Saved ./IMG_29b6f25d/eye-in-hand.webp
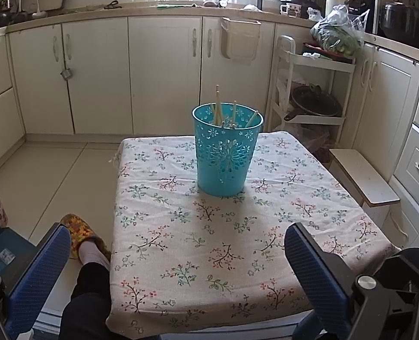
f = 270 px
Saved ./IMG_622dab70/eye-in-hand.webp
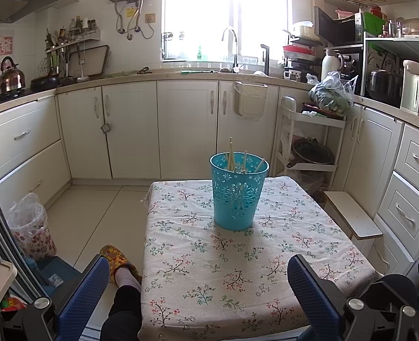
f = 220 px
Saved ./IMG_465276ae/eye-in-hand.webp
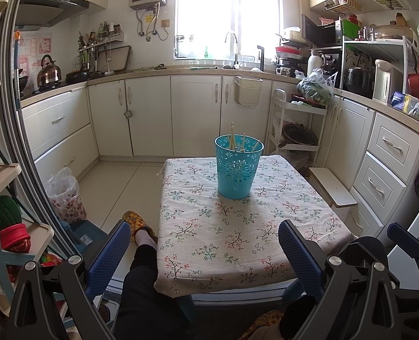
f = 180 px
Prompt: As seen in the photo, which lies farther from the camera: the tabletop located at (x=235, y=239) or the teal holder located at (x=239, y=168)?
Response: That would be the teal holder.

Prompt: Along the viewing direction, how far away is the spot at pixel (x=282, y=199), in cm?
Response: Depth: 53.4 cm.

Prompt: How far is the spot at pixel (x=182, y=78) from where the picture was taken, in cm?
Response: Somewhere near 119.0 cm.

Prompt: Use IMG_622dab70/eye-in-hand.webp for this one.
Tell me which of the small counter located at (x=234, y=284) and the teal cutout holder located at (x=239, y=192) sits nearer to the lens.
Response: I'd say the small counter.

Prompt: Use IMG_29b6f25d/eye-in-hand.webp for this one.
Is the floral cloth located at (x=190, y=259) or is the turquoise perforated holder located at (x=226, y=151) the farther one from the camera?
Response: My answer is the turquoise perforated holder.

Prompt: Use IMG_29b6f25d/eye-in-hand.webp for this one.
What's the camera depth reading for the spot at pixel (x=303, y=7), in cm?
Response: I'd estimate 127.0 cm.

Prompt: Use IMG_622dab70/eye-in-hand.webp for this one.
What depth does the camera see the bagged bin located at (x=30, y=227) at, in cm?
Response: Approximately 70.5 cm.

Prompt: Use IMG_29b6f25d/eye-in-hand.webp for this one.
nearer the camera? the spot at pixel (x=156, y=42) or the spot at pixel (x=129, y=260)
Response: It looks like the spot at pixel (x=129, y=260) is nearer.

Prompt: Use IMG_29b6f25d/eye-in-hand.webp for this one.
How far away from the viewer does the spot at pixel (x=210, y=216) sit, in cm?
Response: Depth: 49.2 cm.

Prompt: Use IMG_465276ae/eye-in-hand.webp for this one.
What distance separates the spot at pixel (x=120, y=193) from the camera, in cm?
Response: Estimated at 117.6 cm.

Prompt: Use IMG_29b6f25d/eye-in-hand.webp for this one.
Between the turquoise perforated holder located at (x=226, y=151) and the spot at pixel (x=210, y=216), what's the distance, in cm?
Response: ~12.4 cm

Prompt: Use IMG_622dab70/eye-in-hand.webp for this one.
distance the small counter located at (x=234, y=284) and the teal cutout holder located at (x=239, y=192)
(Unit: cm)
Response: Roughly 19.1 cm in a straight line.

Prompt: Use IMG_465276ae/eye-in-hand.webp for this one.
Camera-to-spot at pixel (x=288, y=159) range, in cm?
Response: That's 125.3 cm.

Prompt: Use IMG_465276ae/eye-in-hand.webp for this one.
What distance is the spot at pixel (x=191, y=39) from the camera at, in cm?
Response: About 149.0 cm from the camera.

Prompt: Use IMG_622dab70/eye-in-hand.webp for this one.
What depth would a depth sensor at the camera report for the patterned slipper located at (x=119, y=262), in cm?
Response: Roughly 78.8 cm from the viewpoint.

